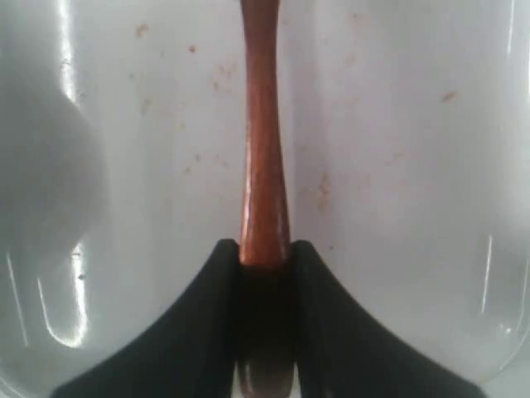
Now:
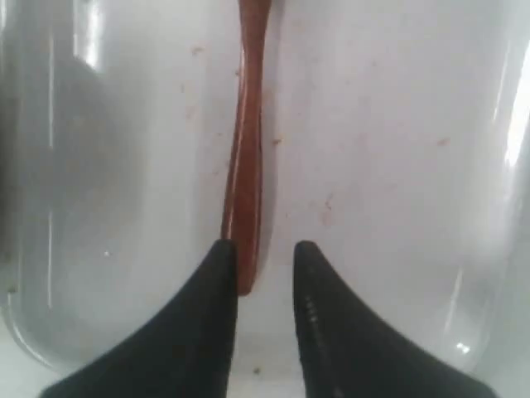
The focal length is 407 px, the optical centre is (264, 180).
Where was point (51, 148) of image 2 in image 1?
out of view
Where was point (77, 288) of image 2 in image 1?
[56, 318]
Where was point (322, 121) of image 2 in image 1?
[302, 91]
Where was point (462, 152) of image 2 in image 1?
[475, 103]
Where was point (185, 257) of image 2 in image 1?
[169, 269]
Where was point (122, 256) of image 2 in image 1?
[99, 277]
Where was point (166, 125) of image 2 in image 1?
[121, 123]
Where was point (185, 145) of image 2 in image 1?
[147, 143]
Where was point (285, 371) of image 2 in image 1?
hidden
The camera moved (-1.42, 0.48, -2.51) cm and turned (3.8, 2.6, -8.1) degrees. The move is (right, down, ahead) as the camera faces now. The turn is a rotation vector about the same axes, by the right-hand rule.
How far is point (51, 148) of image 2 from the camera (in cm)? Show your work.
Match in image 1: out of view, so can't triangulate
Estimated depth ≈ 16.9 cm
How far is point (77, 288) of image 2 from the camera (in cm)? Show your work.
Match in image 1: (56, 318)
Lens distortion: small
Corrected for the turn = (56, 318) rotated by (-3.8, -2.6, 8.1) degrees = (7, 319)
Parallax in x = 7 − 77 = -70 px
Pixels from centre = 7 − 264 = -257 px
Depth = (focal length × move right − pixels from centre × move ahead) / parallax = (407 × (-1.42) − (-257) × (-2.51)) / (-70) = (-577.94 − 645.07) / (-70) = -1223.01 / (-70) = 17.5 cm
